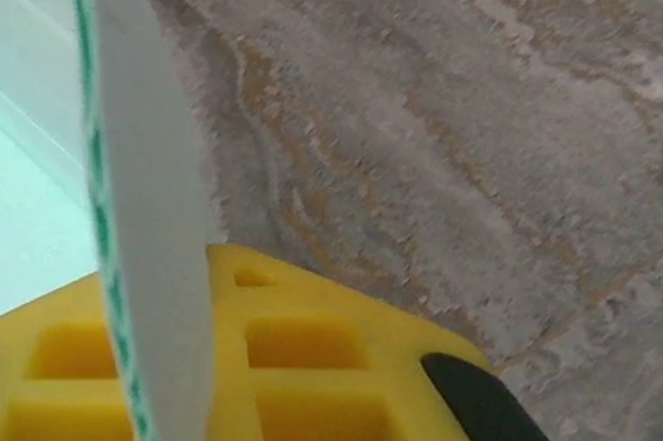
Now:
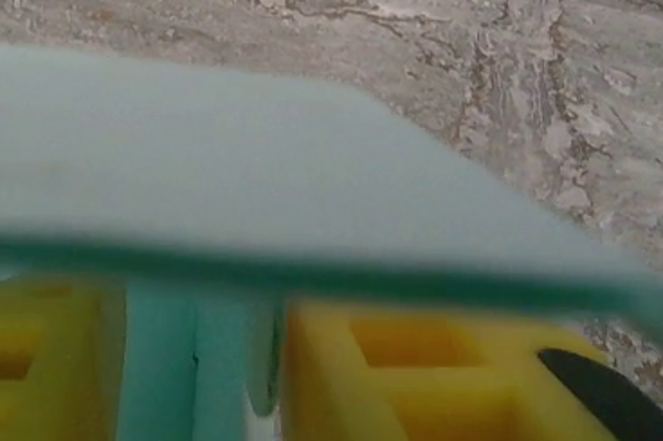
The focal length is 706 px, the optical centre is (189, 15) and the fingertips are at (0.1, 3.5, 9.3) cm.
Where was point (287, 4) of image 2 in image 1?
[533, 40]
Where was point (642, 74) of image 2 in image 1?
out of view
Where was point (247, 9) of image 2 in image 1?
[482, 32]
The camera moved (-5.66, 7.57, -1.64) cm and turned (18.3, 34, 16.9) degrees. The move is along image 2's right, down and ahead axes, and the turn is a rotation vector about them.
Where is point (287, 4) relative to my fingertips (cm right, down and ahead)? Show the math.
Match in image 1: (533, 40)
Lens distortion: small
Corrected for the turn = (533, 40) rotated by (-18.3, -34, -16.9) degrees = (123, 228)
Disparity in y = 228 - 4 = 224 px
Pixels from centre = 228 - 15 = 213 px
Depth = (focal length * move down - pixels from centre * move ahead) / disparity = (706 * 7.57 - 213 * (-1.64)) / 224 = (5344.42 - (-349.32)) / 224 = 5693.74 / 224 = 25.4 cm
Right of the camera = (x - centre x) * depth / focal length = (287 - 189) * 25.4 / 706 = 3.5 cm
Down from the camera = (y - centre y) * depth / focal length = (4 - 15) * 25.4 / 706 = -0.4 cm
Offset = (right, down, depth) - fingertips = (3.5, -0.4, 25.4) - (0.1, 3.5, 9.3) = (3.4, -3.9, 16.1) cm
Is that point where the fingertips would close? no
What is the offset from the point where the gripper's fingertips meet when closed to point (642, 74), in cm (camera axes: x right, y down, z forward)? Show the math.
Match in image 1: out of view, so can't triangulate
Depth: about 24.1 cm
Right of the camera: about 15.6 cm
Down from the camera: about 2.1 cm
Offset = (right, down, depth) - fingertips = (15.6, 2.1, 24.1) - (0.1, 3.5, 9.3) = (15.5, -1.4, 14.8) cm
Is that point where the fingertips would close? no
